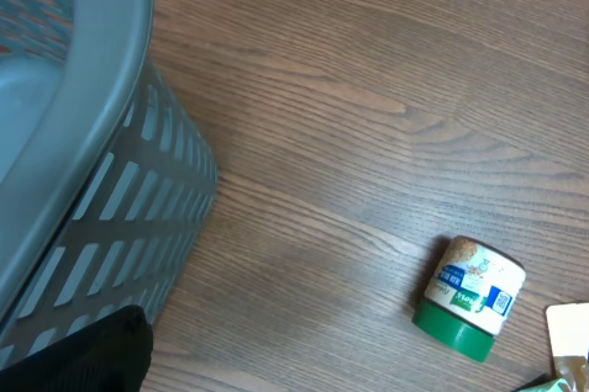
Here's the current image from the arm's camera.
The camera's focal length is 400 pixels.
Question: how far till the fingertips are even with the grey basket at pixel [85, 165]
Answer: roughly 0.022 m

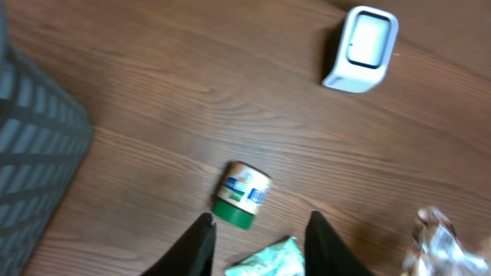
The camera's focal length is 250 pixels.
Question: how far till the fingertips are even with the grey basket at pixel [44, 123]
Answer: roughly 0.126 m

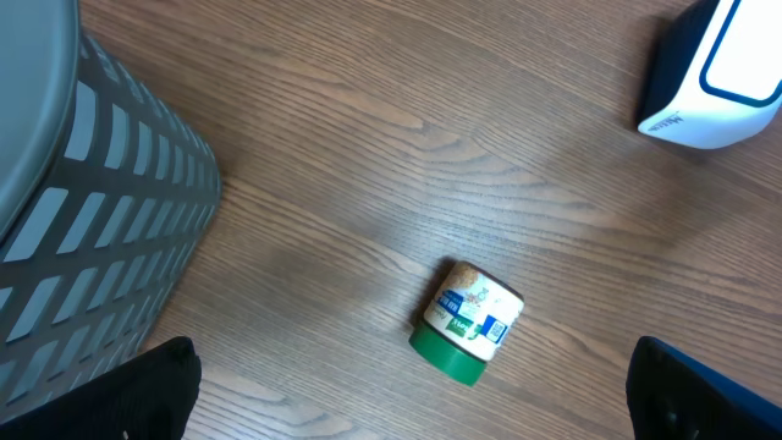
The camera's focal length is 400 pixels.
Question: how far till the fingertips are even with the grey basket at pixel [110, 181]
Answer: roughly 0.073 m

